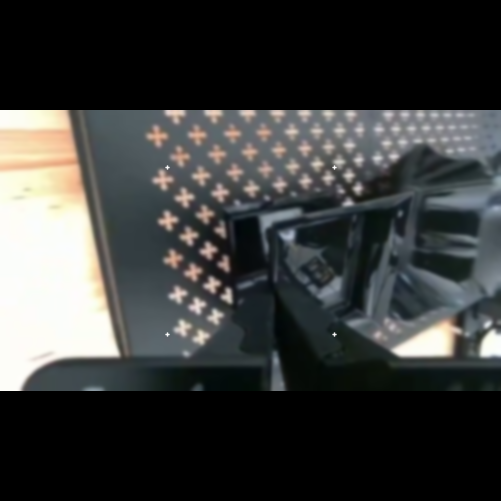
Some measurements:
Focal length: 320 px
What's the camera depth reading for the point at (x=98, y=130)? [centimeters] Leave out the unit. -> 10.1
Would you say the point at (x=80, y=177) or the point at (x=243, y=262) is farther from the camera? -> point at (x=80, y=177)
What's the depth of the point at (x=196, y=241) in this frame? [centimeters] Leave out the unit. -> 13.2
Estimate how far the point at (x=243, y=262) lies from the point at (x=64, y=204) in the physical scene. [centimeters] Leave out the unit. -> 15.3
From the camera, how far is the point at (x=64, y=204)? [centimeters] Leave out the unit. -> 21.7
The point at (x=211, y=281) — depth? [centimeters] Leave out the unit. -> 14.0
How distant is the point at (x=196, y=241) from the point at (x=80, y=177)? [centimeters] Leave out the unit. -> 13.9
